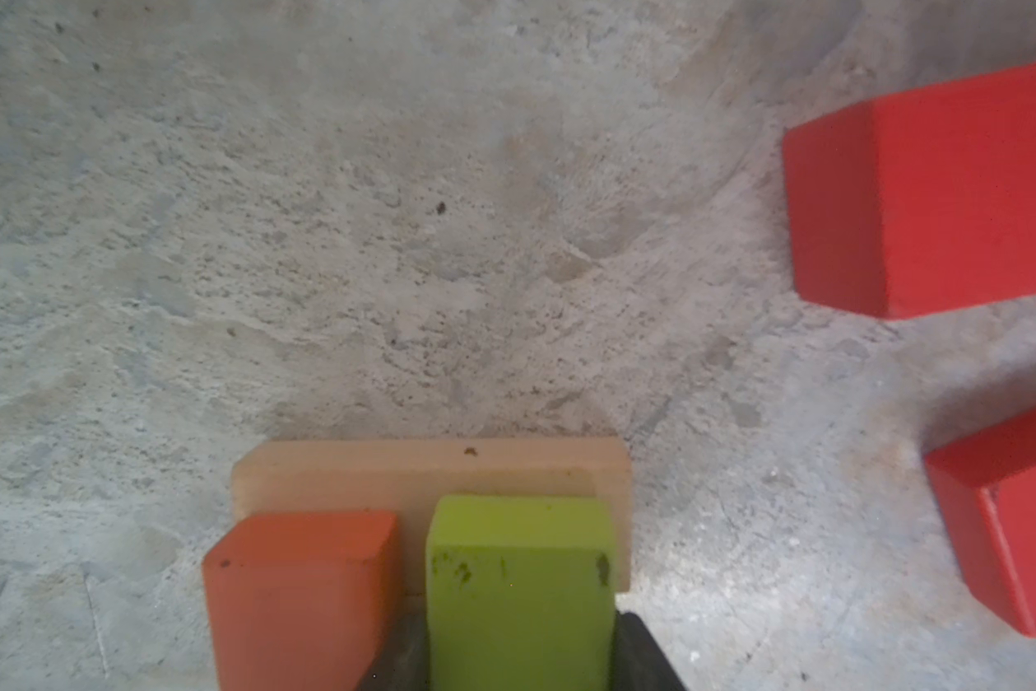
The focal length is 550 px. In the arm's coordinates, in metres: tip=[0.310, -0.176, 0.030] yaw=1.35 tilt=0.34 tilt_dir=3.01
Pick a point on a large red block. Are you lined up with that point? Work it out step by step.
Large red block: at (299, 572)
Going straight down, the gripper lands at: (516, 639)
Offset right in the picture ≈ -0.034 m
Offset up in the picture ≈ 0.014 m
Picture right, in the arm's axes = (cos(yaw), sin(yaw)) = (cos(1.35), sin(1.35)) = (0.219, 0.976)
Picture up, in the arm's axes = (-sin(yaw), cos(yaw)) = (-0.976, 0.219)
Move = offset right × picture right + offset up × picture up = -0.034 × (0.219, 0.976) + 0.014 × (-0.976, 0.219) = (-0.021, -0.030) m
New position = tip + move = (0.310, -0.176) + (-0.021, -0.030) = (0.289, -0.206) m
Distance to move = √((-0.021)² + (-0.030)²) = 0.037 m
Lined up (within 0.02 m)? 0.037 ≥ 0.02, so no
